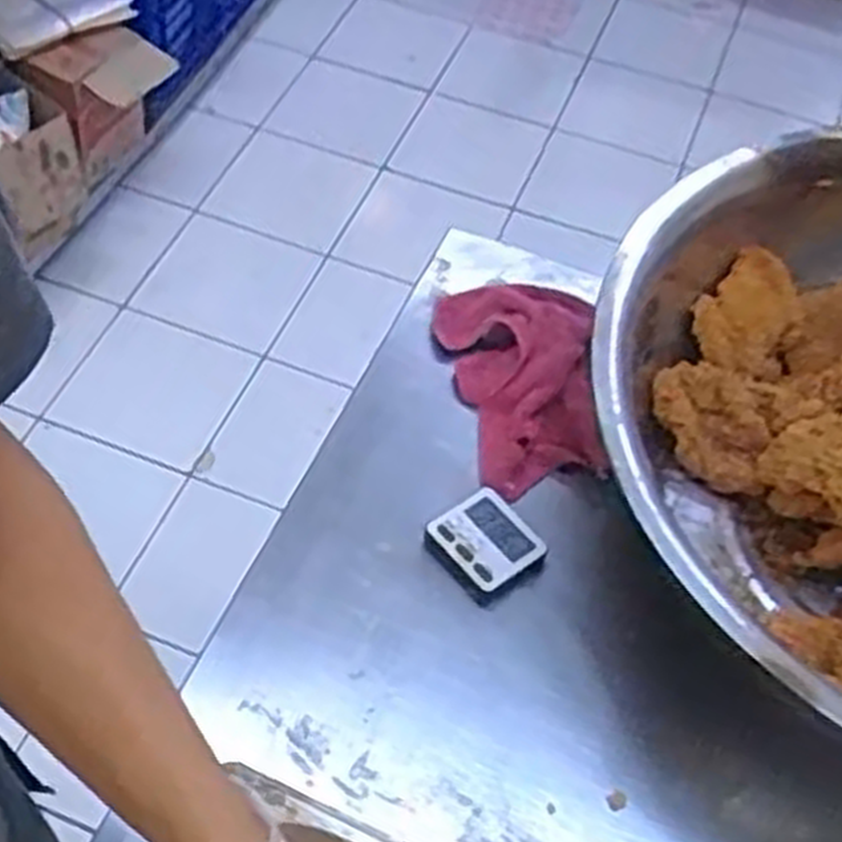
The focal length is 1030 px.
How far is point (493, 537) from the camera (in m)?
0.754
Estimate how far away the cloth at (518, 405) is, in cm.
86.1
